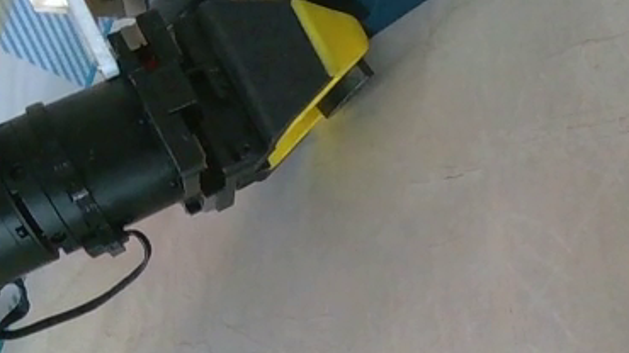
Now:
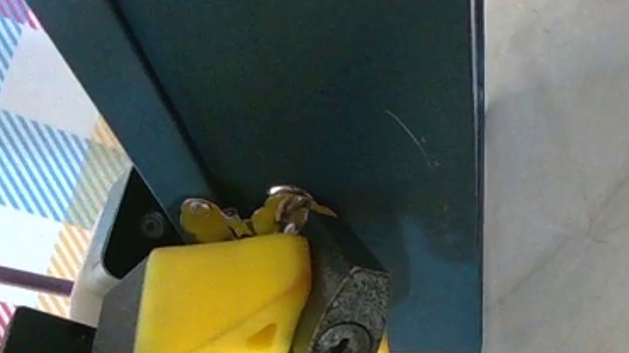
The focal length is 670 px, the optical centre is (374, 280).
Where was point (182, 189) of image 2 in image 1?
moved
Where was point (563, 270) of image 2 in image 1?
[407, 69]
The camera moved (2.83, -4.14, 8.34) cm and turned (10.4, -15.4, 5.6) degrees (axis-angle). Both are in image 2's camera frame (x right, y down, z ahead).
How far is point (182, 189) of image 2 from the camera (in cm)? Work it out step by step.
Same point in image 1: it moved, so can't triangulate
Estimated depth: about 14.6 cm
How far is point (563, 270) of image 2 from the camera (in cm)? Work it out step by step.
Same point in image 1: (407, 69)
Lens distortion: small
Corrected for the turn = (407, 69) rotated by (-10.4, 15.4, -5.6) degrees = (574, 180)
Parallax in y = 180 - 270 = -90 px
Pixels from centre = 180 - 280 = -100 px
Depth = (focal length * move down - pixels from centre * move ahead) / parallax = (670 * (-4.14) - (-100) * 8.34) / (-90) = (-2773.8 - (-834)) / (-90) = -1939.8 / (-90) = 21.6 cm
